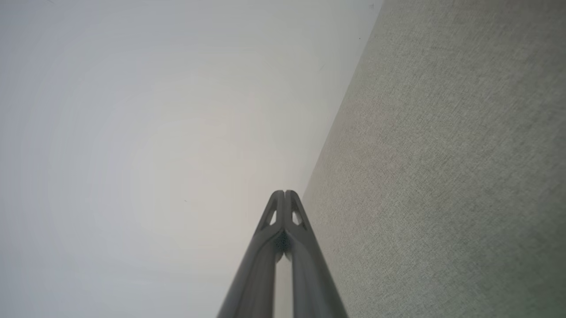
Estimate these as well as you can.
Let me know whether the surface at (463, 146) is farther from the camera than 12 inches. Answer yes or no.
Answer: no
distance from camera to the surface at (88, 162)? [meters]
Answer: 0.530 meters
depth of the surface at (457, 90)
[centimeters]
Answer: 15.4 centimeters
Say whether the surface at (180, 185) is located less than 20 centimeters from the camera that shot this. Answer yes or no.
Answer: no
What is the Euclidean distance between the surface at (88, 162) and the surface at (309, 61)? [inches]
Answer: 23.7 inches
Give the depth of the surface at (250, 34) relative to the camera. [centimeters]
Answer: 46.7 centimeters
